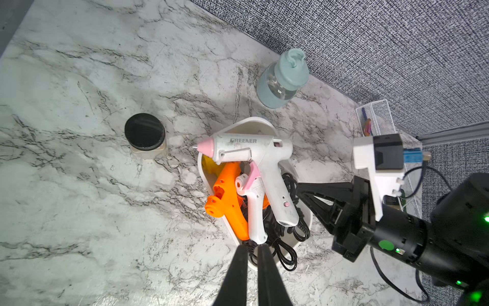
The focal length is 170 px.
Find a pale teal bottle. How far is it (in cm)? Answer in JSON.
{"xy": [286, 75], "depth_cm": 30.9}
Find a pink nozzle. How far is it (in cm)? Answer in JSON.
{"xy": [206, 144], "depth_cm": 24.7}
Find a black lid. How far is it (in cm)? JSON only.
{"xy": [143, 129], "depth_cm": 20.7}
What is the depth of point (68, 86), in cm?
26.4
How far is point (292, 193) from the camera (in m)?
0.284
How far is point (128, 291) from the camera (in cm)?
26.8
